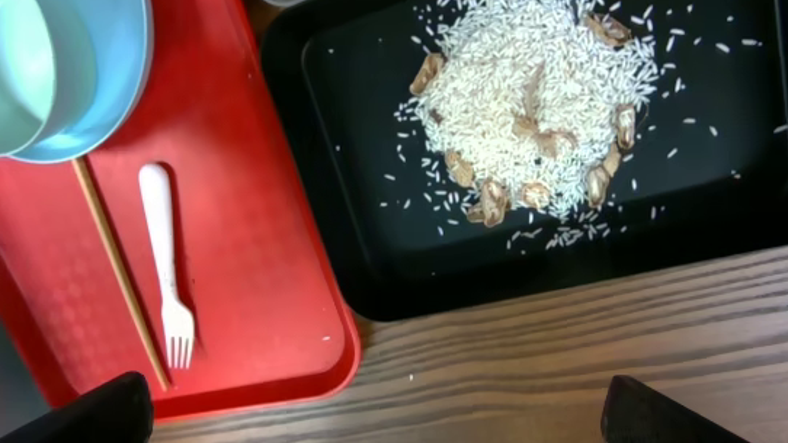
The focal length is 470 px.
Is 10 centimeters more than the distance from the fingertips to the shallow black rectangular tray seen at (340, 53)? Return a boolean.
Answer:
False
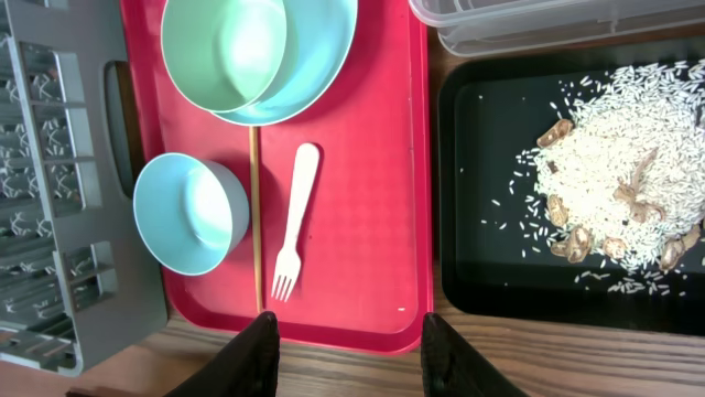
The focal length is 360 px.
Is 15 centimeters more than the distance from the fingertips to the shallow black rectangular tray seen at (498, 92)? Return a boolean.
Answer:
False
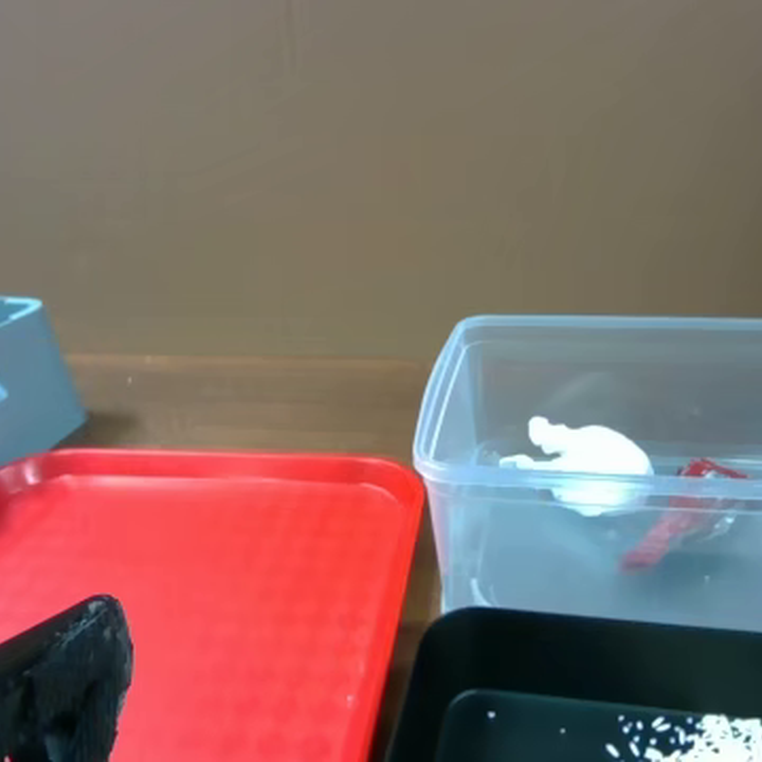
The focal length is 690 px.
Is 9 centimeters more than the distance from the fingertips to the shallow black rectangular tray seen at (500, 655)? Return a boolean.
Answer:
False
